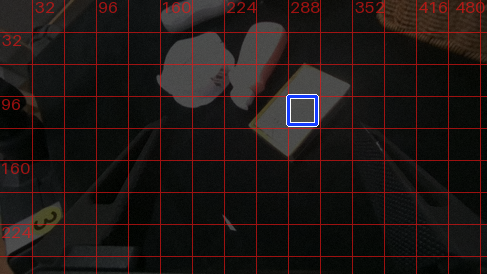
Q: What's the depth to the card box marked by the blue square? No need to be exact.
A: 26 centimeters, roughly.
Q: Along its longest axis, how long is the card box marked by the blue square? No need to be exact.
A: It's 10 centimeters long.
